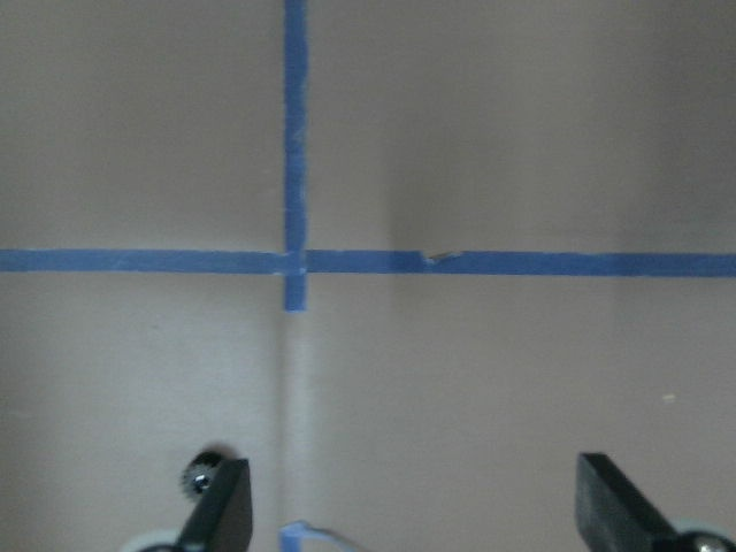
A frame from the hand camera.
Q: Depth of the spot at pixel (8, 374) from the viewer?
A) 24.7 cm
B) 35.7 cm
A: A
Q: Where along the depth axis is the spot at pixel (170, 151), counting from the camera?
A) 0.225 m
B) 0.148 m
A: A
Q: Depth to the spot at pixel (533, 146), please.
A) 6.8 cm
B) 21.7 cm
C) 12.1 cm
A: B
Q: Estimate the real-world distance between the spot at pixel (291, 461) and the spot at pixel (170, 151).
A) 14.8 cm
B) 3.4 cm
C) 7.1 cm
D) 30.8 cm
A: A
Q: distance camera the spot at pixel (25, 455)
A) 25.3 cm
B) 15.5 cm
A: A
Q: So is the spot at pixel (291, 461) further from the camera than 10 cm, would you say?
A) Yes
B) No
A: A
